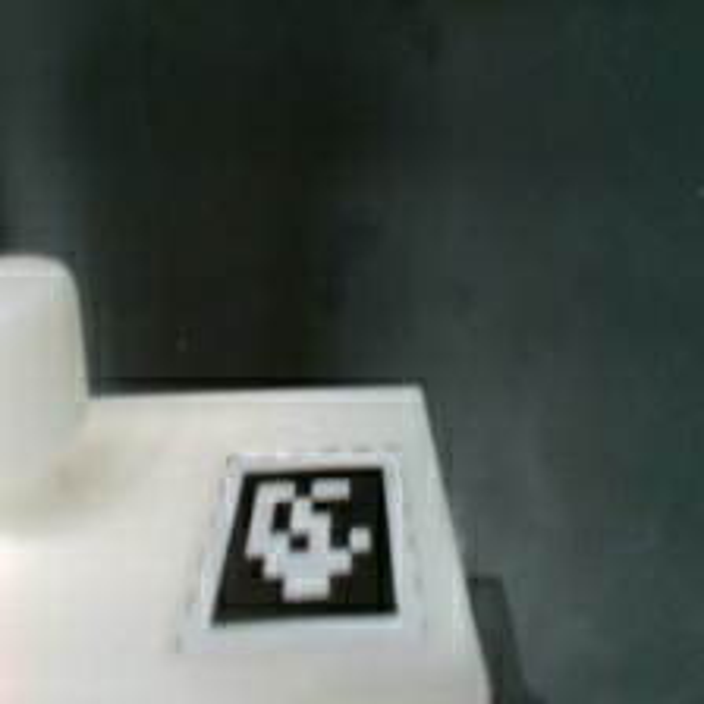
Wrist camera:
Give the depth of the surface at (680, 315) relative to the camera. (Unit: m)
Answer: roughly 0.138 m
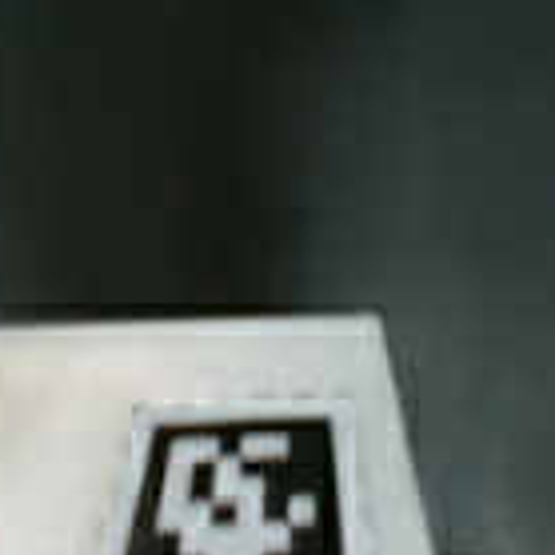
Give the depth of the surface at (49, 257) relative to the camera. (Unit: m)
Answer: roughly 0.133 m
